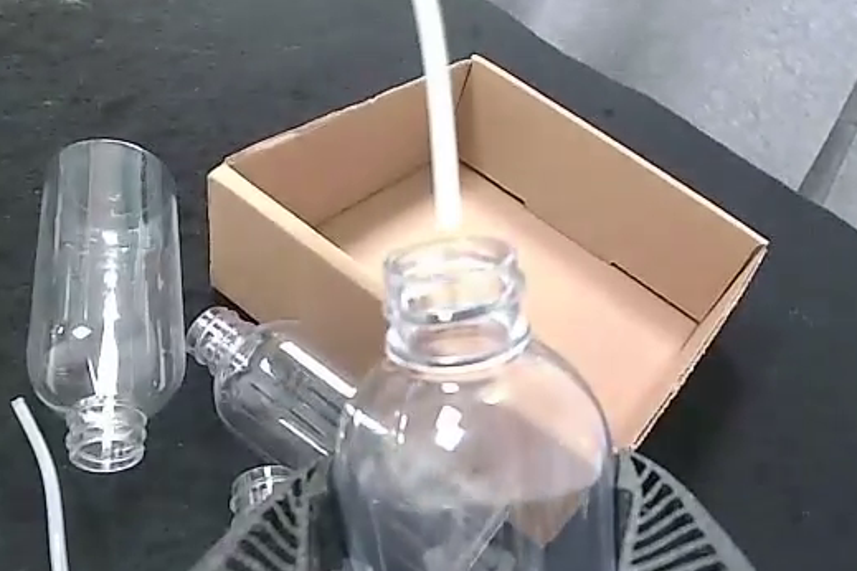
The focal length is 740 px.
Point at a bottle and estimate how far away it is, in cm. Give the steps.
Pixel: (473, 467)
Edge pixels: (338, 496), (613, 492)
Apparent size = √((613 − 338)² + (496 − 492)²) = 275 px
Actual size ≈ 4.1 cm
Depth = focal length × actual size ÷ apparent size = 740 × 4.1 ÷ 275 = 11.0 cm
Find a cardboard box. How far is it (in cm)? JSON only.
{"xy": [638, 266], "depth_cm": 33.3}
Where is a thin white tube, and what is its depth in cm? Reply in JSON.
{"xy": [50, 481], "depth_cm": 21.2}
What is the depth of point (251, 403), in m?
0.224
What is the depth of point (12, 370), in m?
0.232
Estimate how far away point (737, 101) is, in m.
0.478
